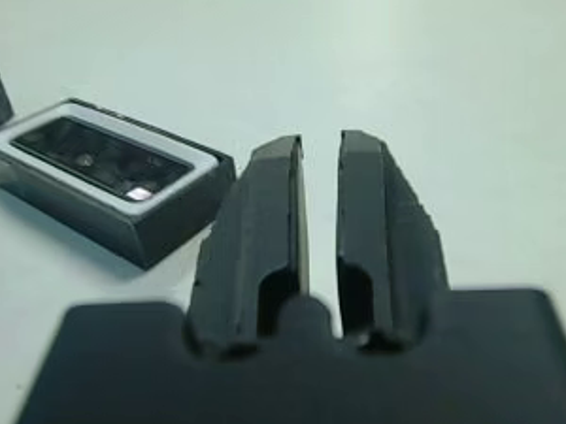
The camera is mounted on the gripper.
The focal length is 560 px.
Prompt: Between point 557,129 and point 4,409, which is further from where the shot was taken?
Response: The more distant is point 557,129.

Prompt: Between point 6,338 and point 459,87, which is further from where the shot was taken?
Response: The more distant is point 459,87.

Prompt: Between point 163,31 and point 102,138, which is further from where the shot was taken?
Response: The more distant is point 163,31.

Prompt: Check whether the distance from the camera to point 110,249 exceeds 0.3 meters.
Response: Nope.

Prompt: Give an estimate of the distance between point 459,87 and point 4,409.
Response: 0.243 meters

Prompt: If you stretched a string from point 110,249 straight to point 557,129, how long would it be?
Response: About 0.198 meters apart.

